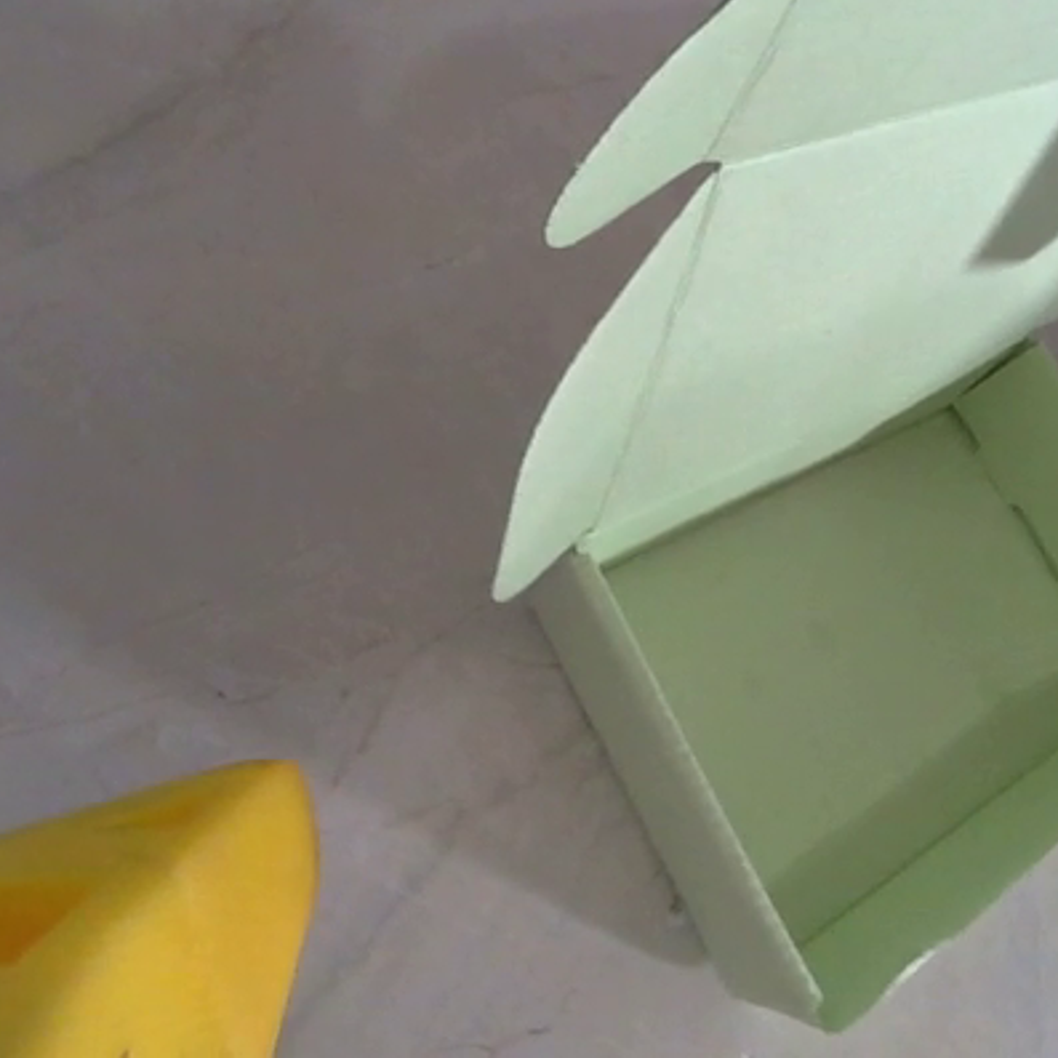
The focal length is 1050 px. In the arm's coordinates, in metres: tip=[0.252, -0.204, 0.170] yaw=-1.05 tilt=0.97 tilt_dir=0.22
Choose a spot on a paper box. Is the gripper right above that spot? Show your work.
Paper box: at (859, 598)
Spot straight below the gripper: (409, 880)
Gap right in the picture ~ 0.112 m
Gap up in the picture ~ 0.072 m
Picture right, in the arm's axes = (cos(yaw), sin(yaw)) = (cos(-1.05), sin(-1.05)) = (0.498, -0.867)
Picture up, in the arm's axes = (-sin(yaw), cos(yaw)) = (0.867, 0.498)
Move = gap right * picture right + gap up * picture up = 0.112 * (0.498, -0.867) + 0.072 * (0.867, 0.498) = (0.118, -0.061) m
New position = tip + move = (0.252, -0.204) + (0.118, -0.061) = (0.370, -0.265) m
Length of the move = sqrt(0.118**2 + (-0.061)**2) = 0.133 m
Lined up (within 0.02 m)? 0.133 >= 0.02, so no
